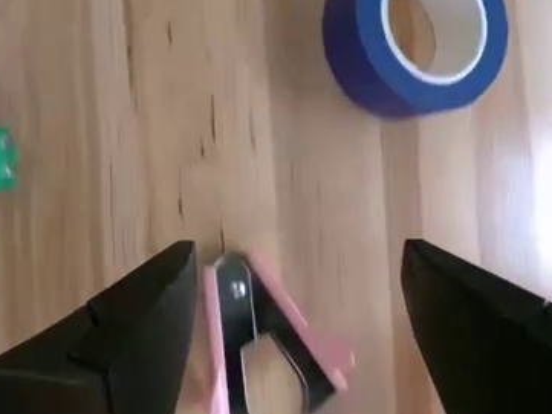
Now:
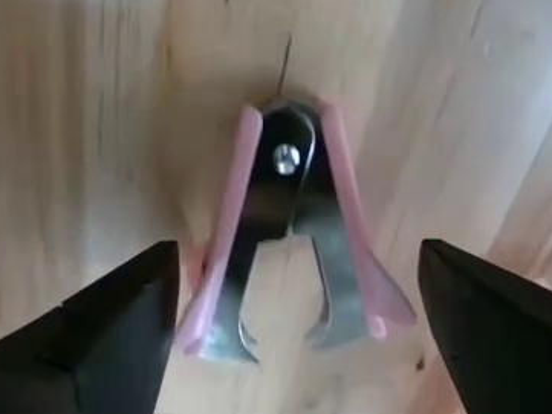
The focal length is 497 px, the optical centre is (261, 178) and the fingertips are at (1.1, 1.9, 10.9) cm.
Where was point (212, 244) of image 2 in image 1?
[211, 363]
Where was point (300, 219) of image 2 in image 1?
[260, 324]
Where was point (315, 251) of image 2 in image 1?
[277, 343]
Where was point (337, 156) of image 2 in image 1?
[266, 279]
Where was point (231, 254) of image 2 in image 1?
[226, 362]
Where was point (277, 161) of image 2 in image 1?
[232, 292]
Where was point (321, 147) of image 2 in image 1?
[255, 276]
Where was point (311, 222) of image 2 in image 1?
[267, 325]
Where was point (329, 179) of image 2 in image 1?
[268, 294]
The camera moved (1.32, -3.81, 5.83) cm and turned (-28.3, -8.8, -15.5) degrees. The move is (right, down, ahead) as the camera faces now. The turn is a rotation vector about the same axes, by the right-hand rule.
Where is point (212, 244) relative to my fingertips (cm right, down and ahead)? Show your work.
In image 1: (211, 363)
Lens distortion: small
With the camera's turn undone = (211, 363) rotated by (28.3, 8.8, 15.5) degrees = (276, 103)
Disparity in y = 103 − 244 = -141 px
Pixels from centre = 103 − 178 = -75 px
Depth = (focal length × move down − pixels from centre × move ahead) / disparity = (497 × (-3.81) − (-75) × 5.83) / (-141) = (-1893.57 − (-437.25)) / (-141) = -1456.32 / (-141) = 10.3 cm
Right of the camera = (x − centre x) × depth / focal length = (212 − 261) × 10.3 / 497 = -1.0 cm
Down from the camera = (y − centre y) × depth / focal length = (244 − 178) × 10.3 / 497 = 1.4 cm
From the fingertips = (right, down, depth) − fingertips = (-1.0, 1.4, 10.3) − (1.1, 1.9, 10.9) = (-2.1, -0.5, -0.6) cm
Between the fingers? maybe
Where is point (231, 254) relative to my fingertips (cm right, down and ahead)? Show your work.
In image 1: (226, 362)
Lens distortion: small
With the camera's turn undone = (226, 362) rotated by (28.3, 8.8, 15.5) degrees = (290, 106)
Disparity in y = 106 − 254 = -148 px
Pixels from centre = 106 − 178 = -72 px
Depth = (focal length × move down − pixels from centre × move ahead) / disparity = (497 × (-3.81) − (-72) × 5.83) / (-148) = (-1893.57 − (-419.76)) / (-148) = -1473.81 / (-148) = 10.0 cm
Right of the camera = (x − centre x) × depth / focal length = (231 − 261) × 10.0 / 497 = -0.6 cm
Down from the camera = (y − centre y) × depth / focal length = (254 − 178) × 10.0 / 497 = 1.5 cm
From the fingertips = (right, down, depth) − fingertips = (-0.6, 1.5, 10.0) − (1.1, 1.9, 10.9) = (-1.7, -0.4, -0.9) cm
Between the fingers? yes
